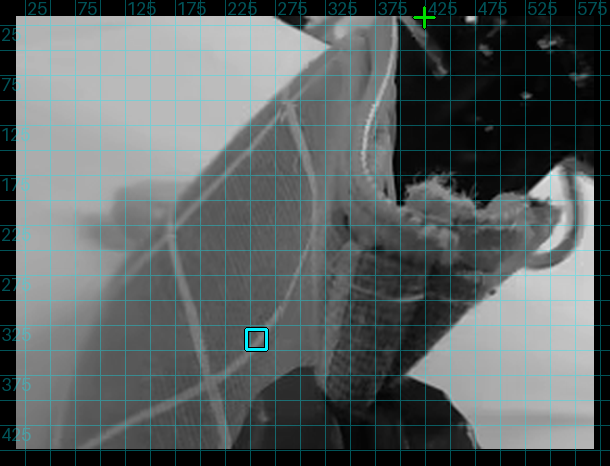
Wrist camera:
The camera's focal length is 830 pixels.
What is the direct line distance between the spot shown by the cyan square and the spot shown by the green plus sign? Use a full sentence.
The segment joining the spot shown by the cyan square and the spot shown by the green plus sign has a length of 3.7 inches.
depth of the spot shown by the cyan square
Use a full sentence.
The distance from the camera to the spot shown by the cyan square is 5.4 inches.
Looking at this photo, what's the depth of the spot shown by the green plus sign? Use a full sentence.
The distance between the lens and the spot shown by the green plus sign is 7.7 inches.
